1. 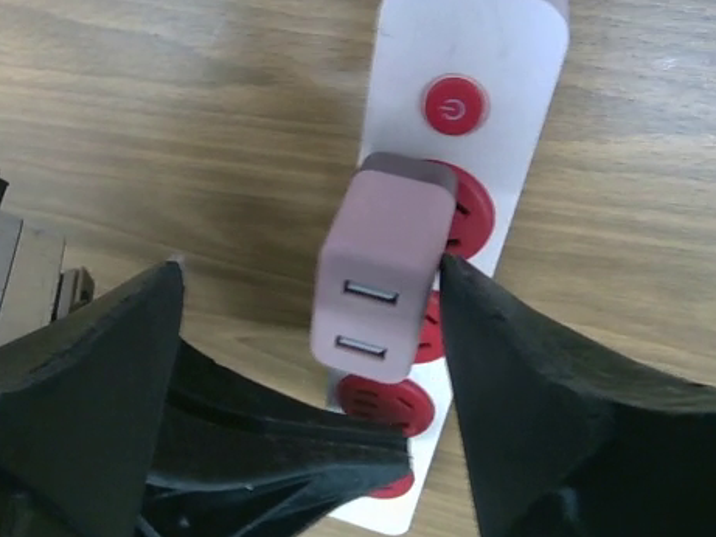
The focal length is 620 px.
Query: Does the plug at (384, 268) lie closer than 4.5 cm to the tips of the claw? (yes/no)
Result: Yes.
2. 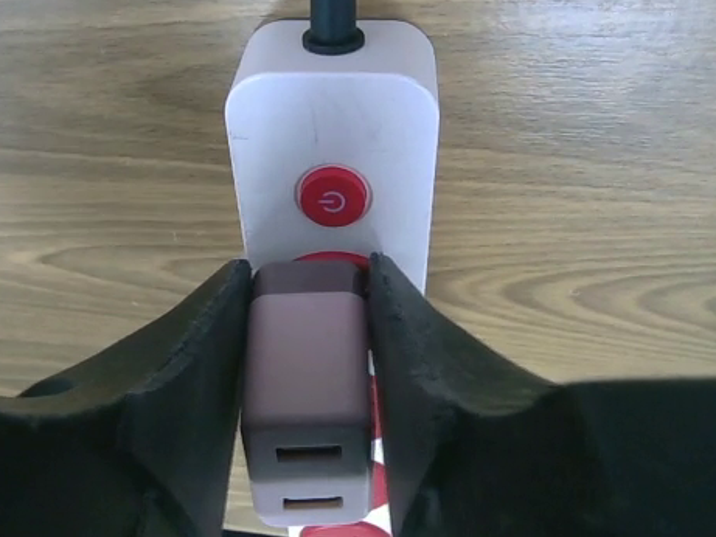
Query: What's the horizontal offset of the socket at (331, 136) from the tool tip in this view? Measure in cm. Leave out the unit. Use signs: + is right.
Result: 0.5
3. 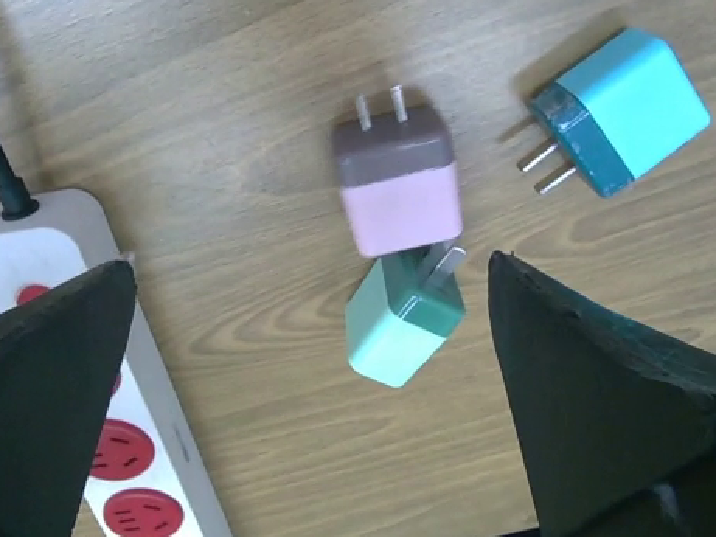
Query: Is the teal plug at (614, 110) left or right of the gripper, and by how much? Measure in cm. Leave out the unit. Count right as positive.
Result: 10.1
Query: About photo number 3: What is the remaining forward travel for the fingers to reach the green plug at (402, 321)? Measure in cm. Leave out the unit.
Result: 2.6
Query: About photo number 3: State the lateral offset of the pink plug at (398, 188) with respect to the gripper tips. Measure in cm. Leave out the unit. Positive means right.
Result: 2.9
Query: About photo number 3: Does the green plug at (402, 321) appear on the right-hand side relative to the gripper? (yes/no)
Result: Yes.
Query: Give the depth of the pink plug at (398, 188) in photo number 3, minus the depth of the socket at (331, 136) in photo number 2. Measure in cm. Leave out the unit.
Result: 8.0
